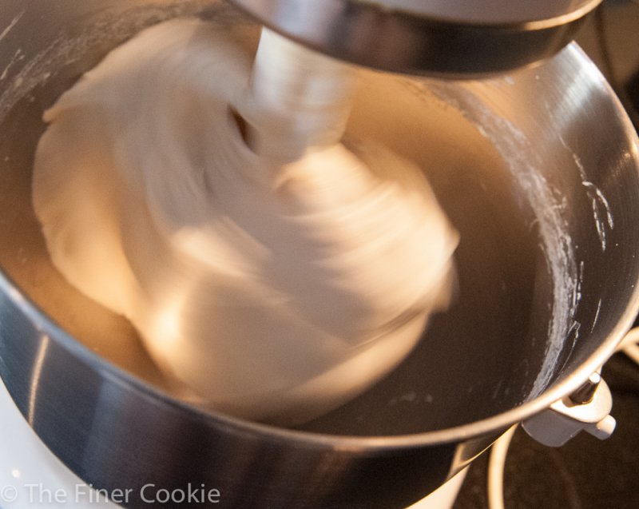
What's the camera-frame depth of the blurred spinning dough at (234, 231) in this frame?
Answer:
approx. 0.401 meters
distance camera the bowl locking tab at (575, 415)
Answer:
approx. 0.352 meters
